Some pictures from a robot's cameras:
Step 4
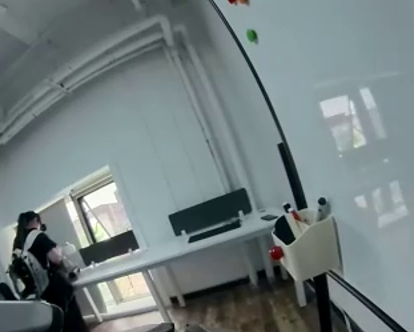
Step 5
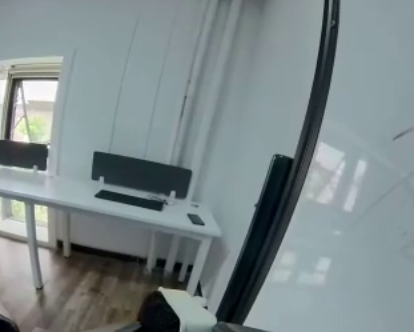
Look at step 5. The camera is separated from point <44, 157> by 4.7 feet.
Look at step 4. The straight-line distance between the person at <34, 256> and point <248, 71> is 7.3 feet.
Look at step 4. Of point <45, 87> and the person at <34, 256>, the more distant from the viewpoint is point <45, 87>.
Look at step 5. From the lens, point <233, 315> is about 0.5 feet away.
